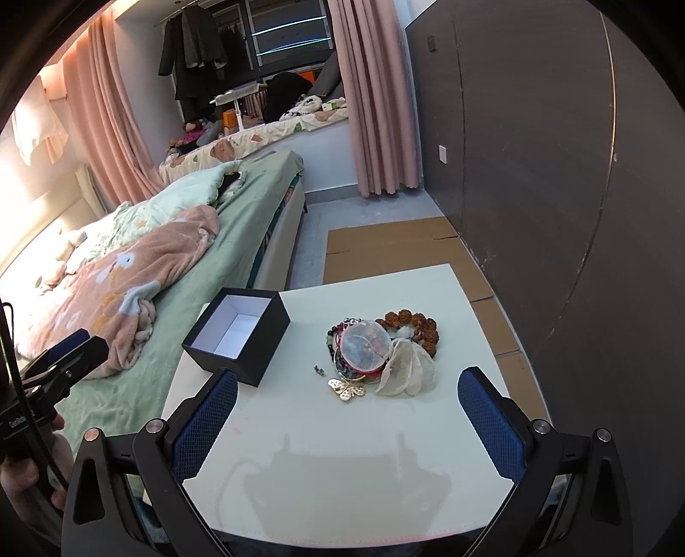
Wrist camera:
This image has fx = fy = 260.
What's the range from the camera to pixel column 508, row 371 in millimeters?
675 mm
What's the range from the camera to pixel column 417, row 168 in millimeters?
1553 mm
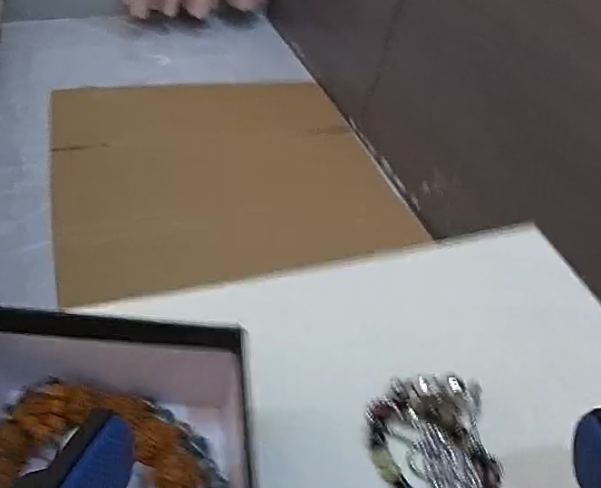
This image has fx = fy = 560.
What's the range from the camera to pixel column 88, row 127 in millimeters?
1121 mm
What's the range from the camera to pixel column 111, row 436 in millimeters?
97 mm
